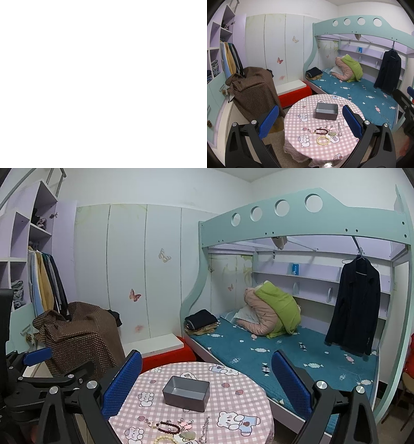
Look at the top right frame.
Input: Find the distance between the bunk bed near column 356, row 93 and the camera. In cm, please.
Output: 117.1
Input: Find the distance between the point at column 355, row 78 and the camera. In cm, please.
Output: 150.8
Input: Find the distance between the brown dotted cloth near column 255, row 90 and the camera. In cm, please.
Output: 62.4
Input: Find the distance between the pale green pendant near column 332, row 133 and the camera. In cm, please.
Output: 37.1
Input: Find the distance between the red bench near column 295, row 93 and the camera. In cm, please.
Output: 139.4
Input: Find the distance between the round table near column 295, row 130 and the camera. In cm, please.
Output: 40.0
